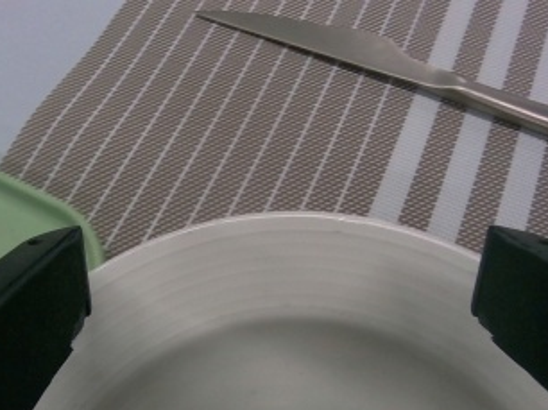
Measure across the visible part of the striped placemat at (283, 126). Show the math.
Actual size: about 21.9 cm
Edges: (30, 119), (532, 133)
Size in the image = sqrt((532 - 30)^2 + (133 - 119)^2) = 502 px
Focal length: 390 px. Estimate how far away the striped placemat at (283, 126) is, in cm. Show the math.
Depth = focal length * actual size / size in the image = 390 * 21.9 / 502 = 17.0 cm
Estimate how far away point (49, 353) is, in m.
0.073
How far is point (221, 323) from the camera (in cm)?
11.5
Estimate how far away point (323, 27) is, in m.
0.185
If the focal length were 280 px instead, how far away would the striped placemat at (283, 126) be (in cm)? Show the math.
Depth = focal length * actual size / size in the image = 280 * 21.9 / 502 = 12.2 cm
